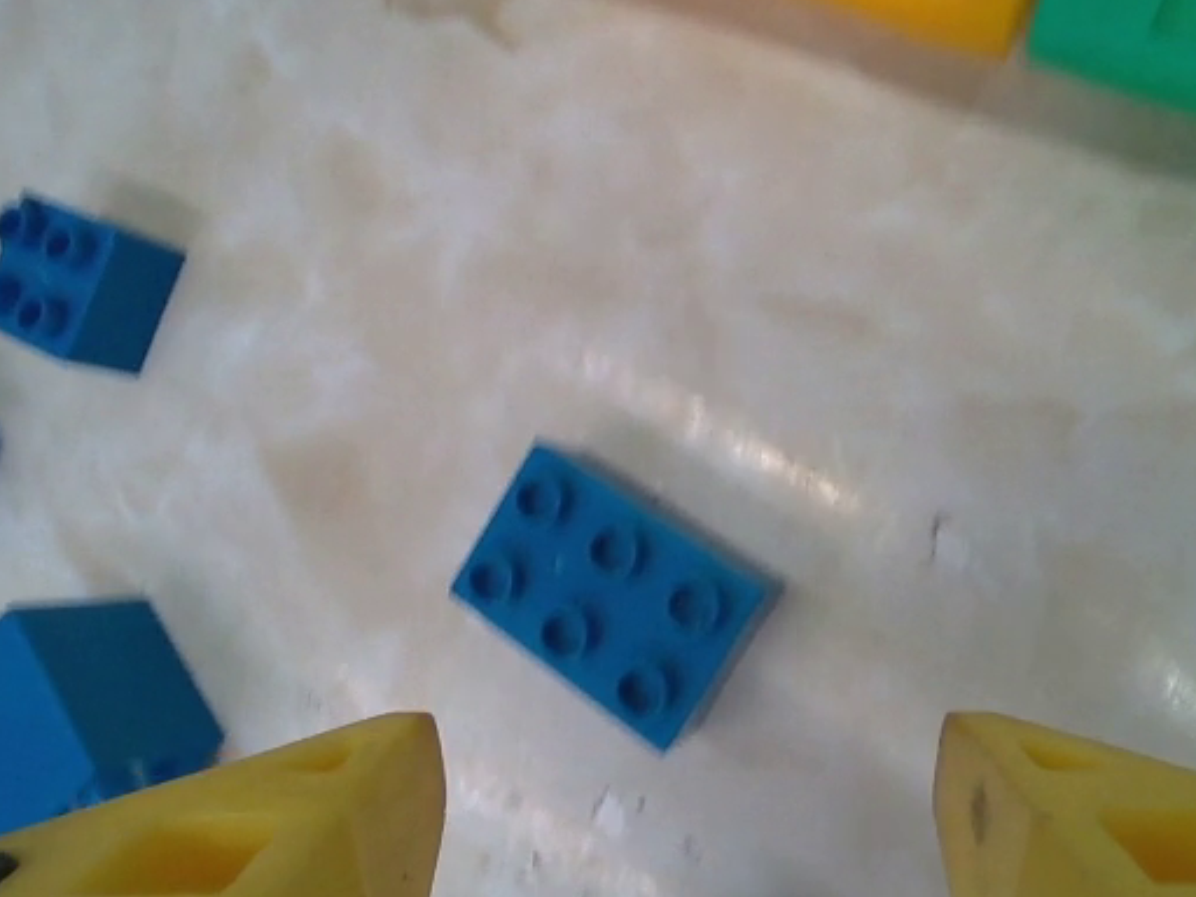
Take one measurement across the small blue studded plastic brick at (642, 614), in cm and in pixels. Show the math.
Actual span ≈ 4.9 cm
Endpoints: (490, 514), (730, 672)
Apparent span = √((730 - 490)² + (672 - 514)²) = 287 px
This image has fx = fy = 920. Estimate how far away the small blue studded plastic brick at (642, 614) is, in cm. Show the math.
Distance = focal length × actual span / apparent span = 920 × 4.9 / 287 = 15.7 cm
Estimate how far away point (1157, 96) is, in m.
0.129
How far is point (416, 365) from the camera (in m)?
0.192
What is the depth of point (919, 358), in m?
0.162
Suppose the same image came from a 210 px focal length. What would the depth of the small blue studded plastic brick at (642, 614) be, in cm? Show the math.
Distance = focal length × actual span / apparent span = 210 × 4.9 / 287 = 3.6 cm
